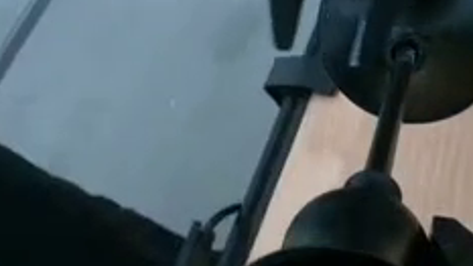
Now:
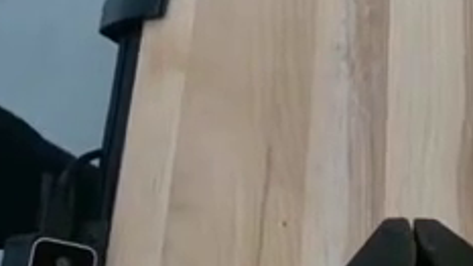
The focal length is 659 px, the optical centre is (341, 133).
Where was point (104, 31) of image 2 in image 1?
[269, 88]
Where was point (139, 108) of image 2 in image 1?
[289, 179]
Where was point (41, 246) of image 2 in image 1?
out of view
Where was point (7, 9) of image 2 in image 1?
out of view
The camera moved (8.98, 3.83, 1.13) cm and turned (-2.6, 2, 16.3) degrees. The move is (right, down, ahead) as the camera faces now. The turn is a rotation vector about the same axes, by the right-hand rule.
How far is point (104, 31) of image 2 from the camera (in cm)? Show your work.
Match in image 1: (269, 88)
Lens distortion: small
With the camera's turn undone = (269, 88) rotated by (2.6, -2, -16.3) degrees = (232, 83)
Disparity in x = 232 - 104 = 128 px
Pixels from centre = 232 - 341 = -109 px
Depth = (focal length × move right - pixels from centre × move ahead) / disparity = (659 × 8.98 - (-109) × 1.13) / 128 = (5917.82 - (-123.17)) / 128 = 6040.99 / 128 = 47.2 cm
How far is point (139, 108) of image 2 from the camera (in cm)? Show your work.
Match in image 1: (289, 179)
Lens distortion: small
With the camera's turn undone = (289, 179) rotated by (2.6, -2, -16.3) degrees = (277, 166)
Disparity in x = 277 - 139 = 138 px
Pixels from centre = 277 - 341 = -64 px
Depth = (focal length × move right - pixels from centre × move ahead) / disparity = (659 × 8.98 - (-64) × 1.13) / 138 = (5917.82 - (-72.32)) / 138 = 5990.14 / 138 = 43.4 cm
